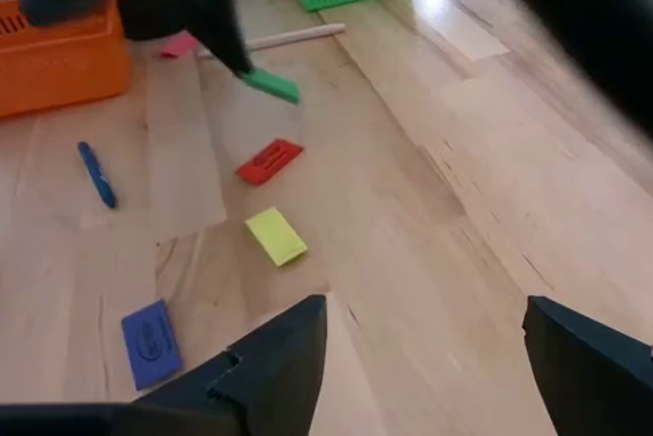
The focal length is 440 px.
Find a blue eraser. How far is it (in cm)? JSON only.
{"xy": [146, 329], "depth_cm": 22.1}
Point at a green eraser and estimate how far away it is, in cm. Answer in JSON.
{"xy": [263, 82], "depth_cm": 36.1}
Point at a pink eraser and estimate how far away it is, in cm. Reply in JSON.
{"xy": [176, 42], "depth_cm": 44.6}
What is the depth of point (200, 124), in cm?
34.9
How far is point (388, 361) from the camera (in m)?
0.208
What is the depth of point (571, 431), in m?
0.085
